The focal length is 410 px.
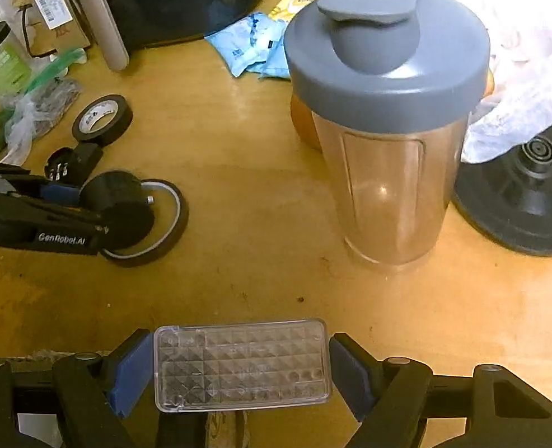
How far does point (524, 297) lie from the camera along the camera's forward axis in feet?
0.83

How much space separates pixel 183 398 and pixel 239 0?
0.49 meters

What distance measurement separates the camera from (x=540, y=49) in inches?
11.33

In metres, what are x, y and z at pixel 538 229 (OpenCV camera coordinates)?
(0.191, 0.002, 0.262)

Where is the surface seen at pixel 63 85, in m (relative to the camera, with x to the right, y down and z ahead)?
(-0.294, -0.199, 0.513)

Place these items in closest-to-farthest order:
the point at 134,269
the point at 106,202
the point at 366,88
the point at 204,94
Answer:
the point at 366,88, the point at 106,202, the point at 134,269, the point at 204,94

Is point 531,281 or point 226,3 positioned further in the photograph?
point 226,3

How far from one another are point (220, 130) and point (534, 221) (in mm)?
290

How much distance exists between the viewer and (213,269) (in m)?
0.32

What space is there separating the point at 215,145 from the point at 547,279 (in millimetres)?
308

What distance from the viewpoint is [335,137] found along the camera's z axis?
186 mm

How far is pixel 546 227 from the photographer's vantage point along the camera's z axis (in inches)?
10.27

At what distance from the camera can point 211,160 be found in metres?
0.38

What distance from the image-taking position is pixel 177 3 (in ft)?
1.48

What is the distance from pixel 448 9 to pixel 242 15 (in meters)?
0.40

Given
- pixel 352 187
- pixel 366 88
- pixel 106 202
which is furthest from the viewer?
pixel 106 202

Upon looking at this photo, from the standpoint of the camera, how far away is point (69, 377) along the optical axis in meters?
0.08

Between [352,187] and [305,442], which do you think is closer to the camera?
[352,187]

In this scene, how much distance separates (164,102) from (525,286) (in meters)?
0.40

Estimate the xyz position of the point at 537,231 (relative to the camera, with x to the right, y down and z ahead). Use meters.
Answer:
(0.189, 0.004, 0.261)

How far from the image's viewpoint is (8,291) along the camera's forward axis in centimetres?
35.6

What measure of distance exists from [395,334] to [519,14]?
296mm

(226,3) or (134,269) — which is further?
(226,3)
